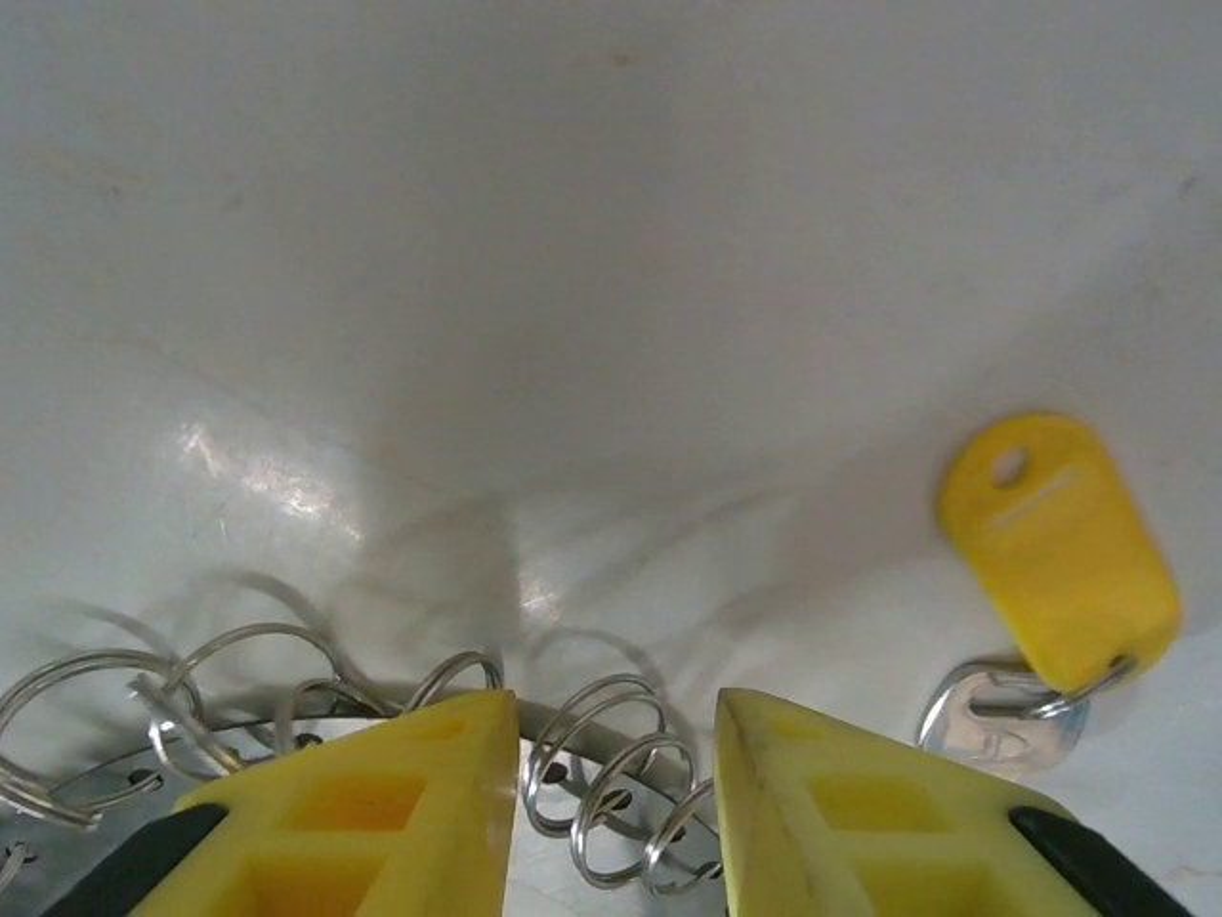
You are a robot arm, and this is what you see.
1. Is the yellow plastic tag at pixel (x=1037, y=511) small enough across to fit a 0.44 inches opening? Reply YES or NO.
NO
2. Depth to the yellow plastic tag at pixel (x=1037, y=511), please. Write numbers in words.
four inches
